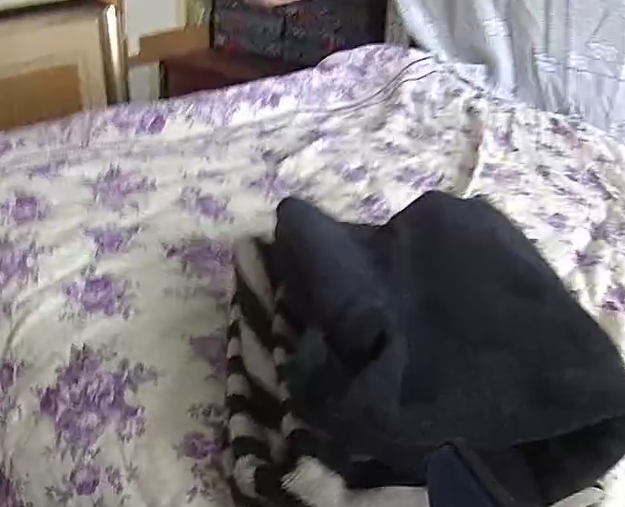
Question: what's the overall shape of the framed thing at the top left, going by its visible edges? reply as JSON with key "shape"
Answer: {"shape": "rectangular"}

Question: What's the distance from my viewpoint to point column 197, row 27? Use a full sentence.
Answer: The distance between the camera and point column 197, row 27 comes out to 150.7cm.

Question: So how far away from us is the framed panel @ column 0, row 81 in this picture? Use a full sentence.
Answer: The camera sees the framed panel @ column 0, row 81 at a depth of 113.1cm.

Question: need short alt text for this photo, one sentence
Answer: A bundle of folded clothes lies on a bed with a floral cover, with a curtain behind it.

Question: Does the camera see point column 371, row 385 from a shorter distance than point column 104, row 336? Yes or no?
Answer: Yes

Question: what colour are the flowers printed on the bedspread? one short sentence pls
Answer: The printed flowers are purple.

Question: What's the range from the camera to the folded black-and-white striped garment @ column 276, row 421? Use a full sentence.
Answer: The camera is separated from the folded black-and-white striped garment @ column 276, row 421 by 24.5cm.

